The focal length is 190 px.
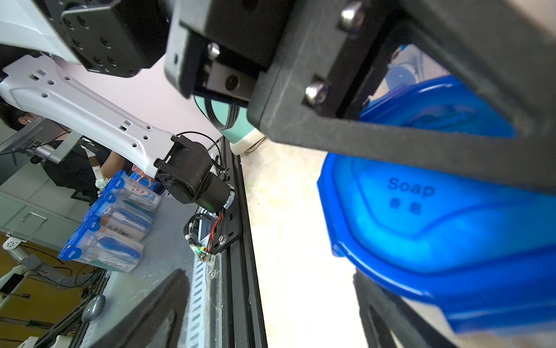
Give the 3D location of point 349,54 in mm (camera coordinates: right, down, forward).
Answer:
(25, -34, 63)

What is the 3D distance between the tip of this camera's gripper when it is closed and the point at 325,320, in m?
0.143

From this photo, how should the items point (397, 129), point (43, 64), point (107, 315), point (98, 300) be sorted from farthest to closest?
1. point (98, 300)
2. point (107, 315)
3. point (43, 64)
4. point (397, 129)

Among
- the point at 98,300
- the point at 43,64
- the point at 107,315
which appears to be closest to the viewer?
the point at 43,64

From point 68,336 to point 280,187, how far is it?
2.217ft

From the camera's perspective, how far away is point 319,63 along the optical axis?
62mm

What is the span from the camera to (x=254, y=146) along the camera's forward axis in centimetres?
48.1

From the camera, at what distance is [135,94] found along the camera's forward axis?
0.563m

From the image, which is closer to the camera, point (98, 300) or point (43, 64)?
point (43, 64)

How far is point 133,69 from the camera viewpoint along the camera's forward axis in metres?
0.146

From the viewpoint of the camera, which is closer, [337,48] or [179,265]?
[337,48]

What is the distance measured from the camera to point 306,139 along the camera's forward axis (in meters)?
0.067

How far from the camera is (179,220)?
507mm

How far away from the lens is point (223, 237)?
0.339m

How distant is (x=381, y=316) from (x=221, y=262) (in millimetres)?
296

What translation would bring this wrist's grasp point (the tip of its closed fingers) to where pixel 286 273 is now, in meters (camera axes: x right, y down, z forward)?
(0.019, 0.074, 0.151)

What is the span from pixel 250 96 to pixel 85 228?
1.878ft

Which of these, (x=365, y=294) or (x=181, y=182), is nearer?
(x=365, y=294)

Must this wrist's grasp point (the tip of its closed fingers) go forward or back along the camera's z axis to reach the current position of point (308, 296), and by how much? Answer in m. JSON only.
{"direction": "forward", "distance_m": 0.120}

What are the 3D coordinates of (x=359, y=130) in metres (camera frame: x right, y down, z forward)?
(0.027, -0.011, 0.060)

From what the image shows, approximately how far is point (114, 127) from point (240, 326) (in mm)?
305

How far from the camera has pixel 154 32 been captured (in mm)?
136

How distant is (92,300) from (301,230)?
1.916ft

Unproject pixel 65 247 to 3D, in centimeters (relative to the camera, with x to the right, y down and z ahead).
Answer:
(-45.7, 16.7, 43.4)

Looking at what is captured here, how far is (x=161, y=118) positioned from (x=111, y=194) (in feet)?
0.802

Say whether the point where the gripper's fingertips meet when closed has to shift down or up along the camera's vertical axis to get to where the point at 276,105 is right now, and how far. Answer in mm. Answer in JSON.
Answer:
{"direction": "up", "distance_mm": 71}

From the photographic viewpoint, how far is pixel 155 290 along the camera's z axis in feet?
0.265
